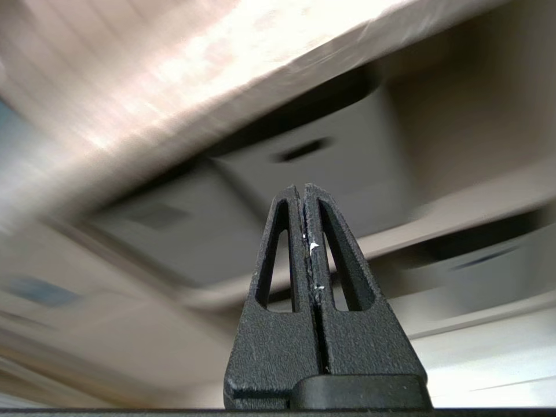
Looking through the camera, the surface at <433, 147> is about seventy-six centimetres away.
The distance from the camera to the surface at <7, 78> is eighty-seven centimetres.
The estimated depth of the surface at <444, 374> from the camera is ninety-two centimetres.
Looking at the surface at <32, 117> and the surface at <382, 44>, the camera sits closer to the surface at <382, 44>.
